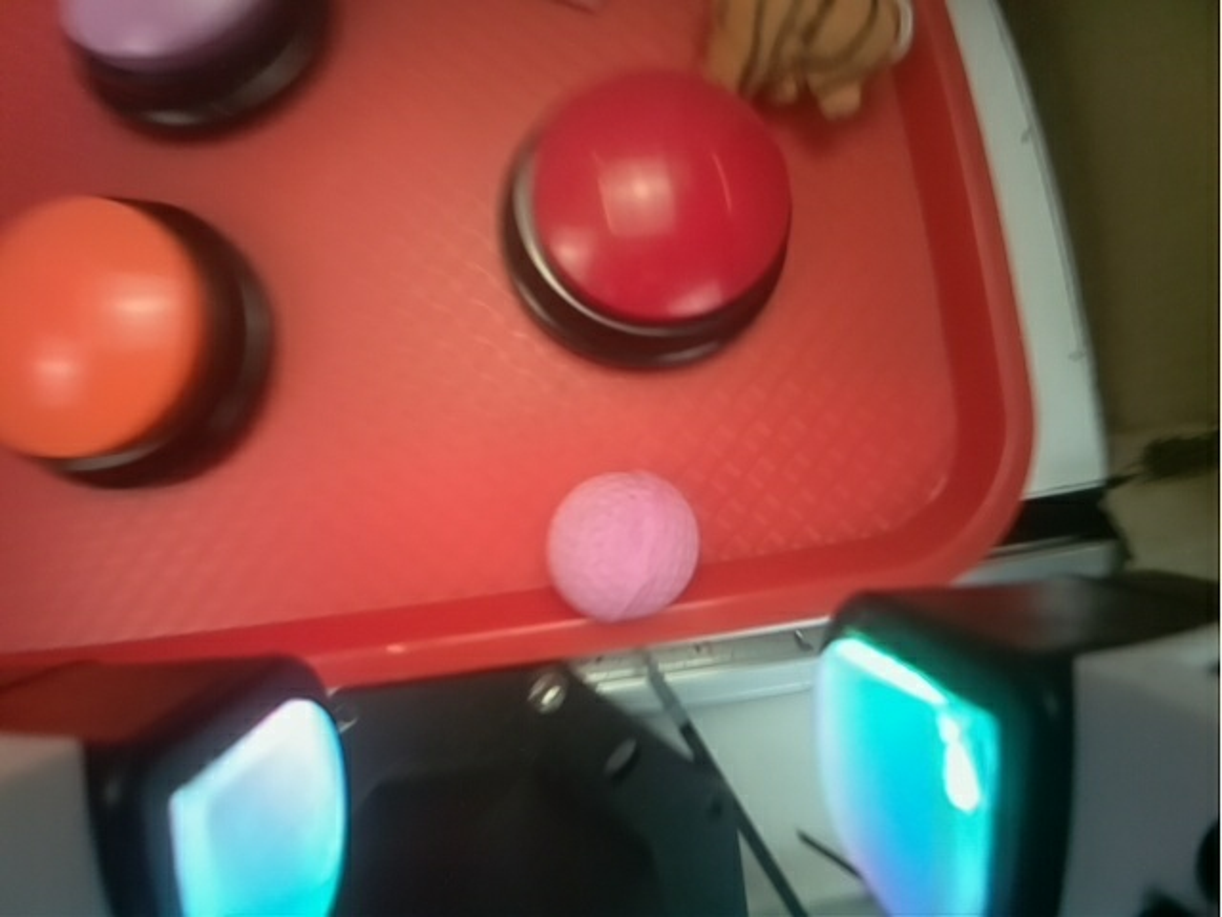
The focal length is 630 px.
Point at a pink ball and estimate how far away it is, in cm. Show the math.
Pixel: (625, 535)
Edges: (548, 546), (697, 546)
Size in the image = 697 - 548 = 149 px
True size: about 4.0 cm
Distance = focal length * true size / size in the image = 630 * 4.0 / 149 = 16.9 cm
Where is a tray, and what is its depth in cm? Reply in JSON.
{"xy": [846, 453], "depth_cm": 20.3}
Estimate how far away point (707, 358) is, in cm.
20.2
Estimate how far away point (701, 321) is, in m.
0.178
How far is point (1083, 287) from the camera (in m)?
0.220
